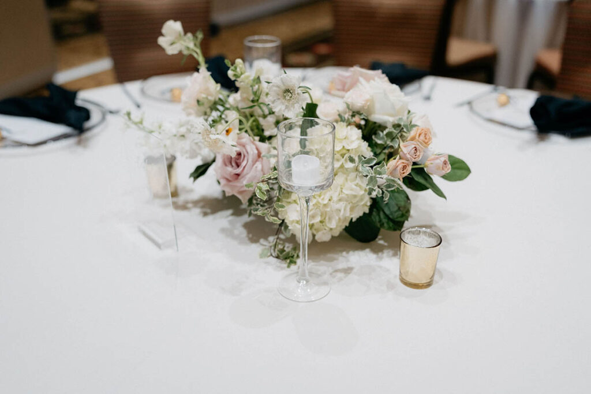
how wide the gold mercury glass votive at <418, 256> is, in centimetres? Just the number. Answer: 5.3
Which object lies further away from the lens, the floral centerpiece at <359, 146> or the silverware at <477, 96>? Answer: silverware
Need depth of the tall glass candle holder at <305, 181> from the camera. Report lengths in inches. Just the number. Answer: 42.0
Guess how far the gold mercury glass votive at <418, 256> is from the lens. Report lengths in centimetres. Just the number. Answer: 112.7
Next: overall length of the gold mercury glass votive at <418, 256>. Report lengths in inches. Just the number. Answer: 3.4
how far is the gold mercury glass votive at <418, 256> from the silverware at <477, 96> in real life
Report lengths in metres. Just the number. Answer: 0.704
